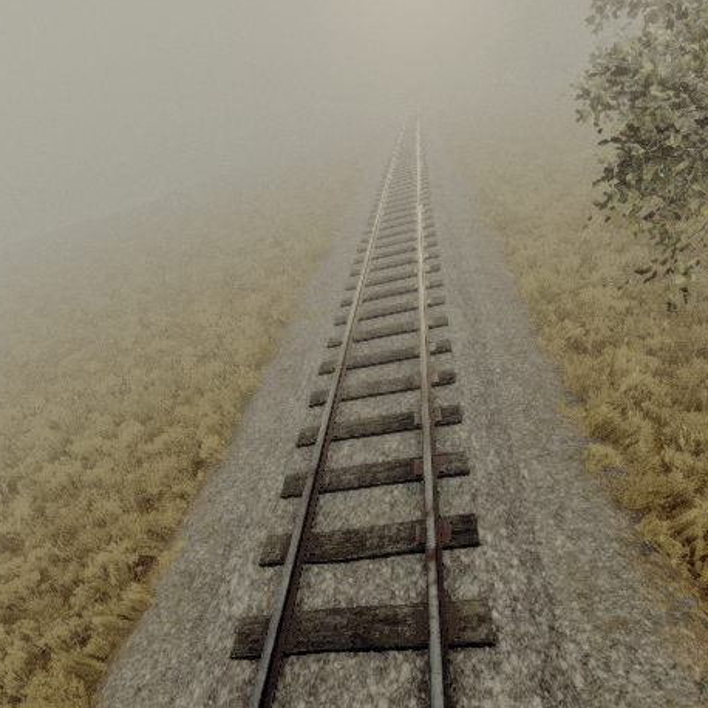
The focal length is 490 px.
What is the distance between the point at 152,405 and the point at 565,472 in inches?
353

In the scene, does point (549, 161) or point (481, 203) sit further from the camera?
point (549, 161)

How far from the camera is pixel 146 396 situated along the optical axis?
35.1ft

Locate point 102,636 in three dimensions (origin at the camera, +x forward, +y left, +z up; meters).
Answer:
(5.71, 3.01, -3.38)

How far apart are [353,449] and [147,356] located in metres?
9.28

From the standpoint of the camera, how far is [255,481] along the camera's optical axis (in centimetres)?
722

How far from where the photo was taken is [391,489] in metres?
6.12

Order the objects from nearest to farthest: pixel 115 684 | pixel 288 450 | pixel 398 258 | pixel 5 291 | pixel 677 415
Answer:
pixel 115 684 < pixel 677 415 < pixel 288 450 < pixel 398 258 < pixel 5 291

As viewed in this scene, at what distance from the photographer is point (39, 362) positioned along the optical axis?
612 inches

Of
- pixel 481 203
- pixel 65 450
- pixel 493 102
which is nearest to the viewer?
pixel 65 450

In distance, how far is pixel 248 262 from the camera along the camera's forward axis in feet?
63.4

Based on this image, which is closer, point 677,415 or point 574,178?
point 677,415

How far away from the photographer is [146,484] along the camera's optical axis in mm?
8133

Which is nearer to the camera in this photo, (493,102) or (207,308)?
(207,308)

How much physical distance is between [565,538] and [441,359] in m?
4.14

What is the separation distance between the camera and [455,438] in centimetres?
668

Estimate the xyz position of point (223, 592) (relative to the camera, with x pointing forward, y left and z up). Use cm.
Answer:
(544, 148, -271)

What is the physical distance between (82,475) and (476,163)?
22621 millimetres

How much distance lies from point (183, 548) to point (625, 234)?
454 inches

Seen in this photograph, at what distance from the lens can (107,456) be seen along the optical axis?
31.2ft
